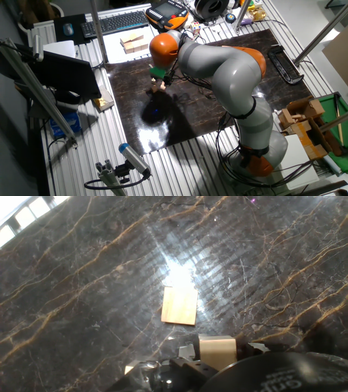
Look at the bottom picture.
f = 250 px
The light-tan wooden block at (217, 351) sits 21 cm from the camera.
The spot at pixel (25, 313) is at a depth of 24 cm.
Straight-line distance, the spot at pixel (101, 261) to the light-tan wooden block at (217, 351): 14 cm.
The distance between the lens and the spot at pixel (39, 342) is 24 cm.
From the lens, the spot at pixel (204, 240) is about 24 cm away.
The scene depth at the spot at pixel (188, 213) is 24 cm.
The camera is separated from the spot at pixel (145, 333) by 24 cm.
In this image, the depth of the spot at pixel (101, 261) is roughly 24 cm.
